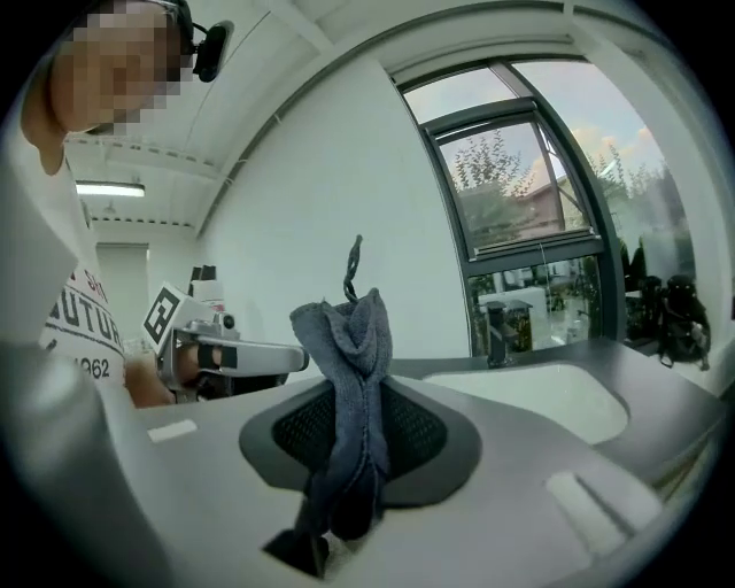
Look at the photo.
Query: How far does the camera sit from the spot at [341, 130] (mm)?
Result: 764 mm.
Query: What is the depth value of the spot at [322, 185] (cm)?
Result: 84.0 cm.
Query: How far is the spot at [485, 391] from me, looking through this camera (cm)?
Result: 33.2 cm.
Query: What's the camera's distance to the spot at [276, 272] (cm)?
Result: 109.4 cm.
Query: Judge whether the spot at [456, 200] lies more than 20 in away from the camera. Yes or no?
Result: Yes.
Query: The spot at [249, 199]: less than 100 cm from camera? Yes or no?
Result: No.
